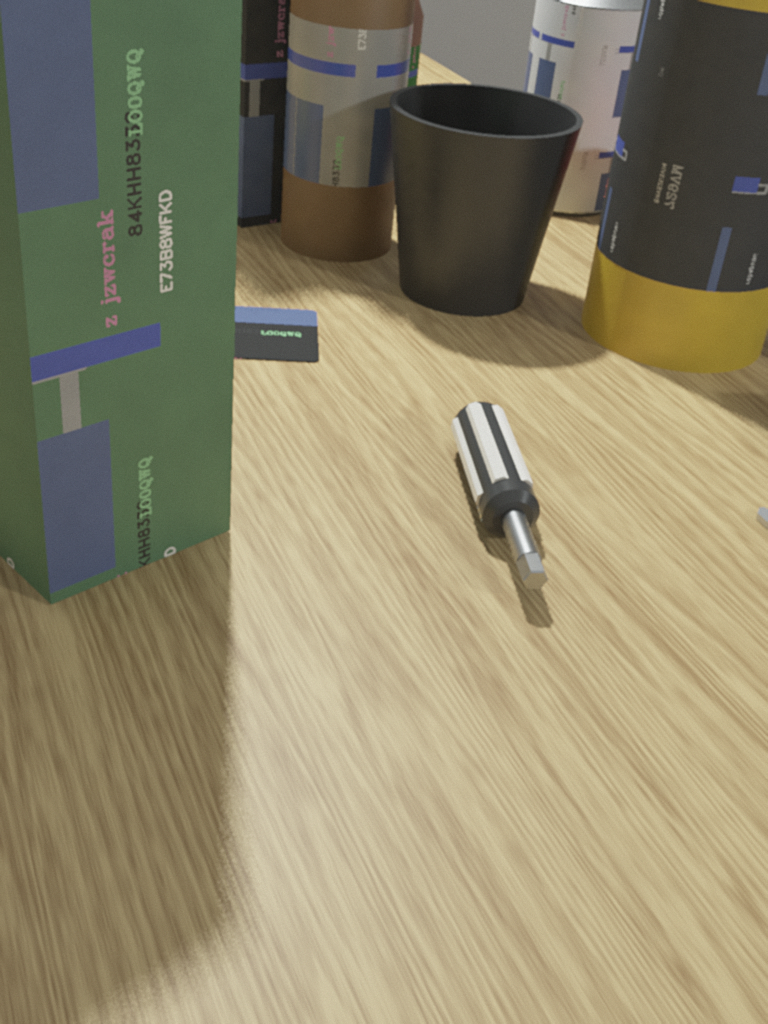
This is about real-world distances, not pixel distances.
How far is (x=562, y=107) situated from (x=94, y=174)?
324 millimetres

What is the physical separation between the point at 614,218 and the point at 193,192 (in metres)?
0.26

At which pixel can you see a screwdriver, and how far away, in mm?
(500, 484), 406 mm

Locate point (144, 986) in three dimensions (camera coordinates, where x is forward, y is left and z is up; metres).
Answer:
(0.258, 0.052, -0.104)

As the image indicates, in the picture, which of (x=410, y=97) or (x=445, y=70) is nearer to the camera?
(x=410, y=97)

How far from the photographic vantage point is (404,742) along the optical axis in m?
0.33

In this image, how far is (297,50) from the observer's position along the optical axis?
567mm

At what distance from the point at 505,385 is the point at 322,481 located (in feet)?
0.39

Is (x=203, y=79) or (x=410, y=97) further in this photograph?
(x=410, y=97)

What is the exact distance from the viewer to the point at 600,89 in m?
0.66

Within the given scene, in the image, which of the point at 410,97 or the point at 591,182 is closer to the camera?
the point at 410,97

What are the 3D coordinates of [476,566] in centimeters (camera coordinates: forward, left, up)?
(39.9, -3.1, -1.8)

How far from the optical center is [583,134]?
67.3cm

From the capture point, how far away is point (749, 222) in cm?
50.2

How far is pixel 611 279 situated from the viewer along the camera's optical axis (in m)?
0.54

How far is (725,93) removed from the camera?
1.554 feet

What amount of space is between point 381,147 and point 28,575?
318mm

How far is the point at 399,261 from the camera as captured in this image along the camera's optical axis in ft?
1.91
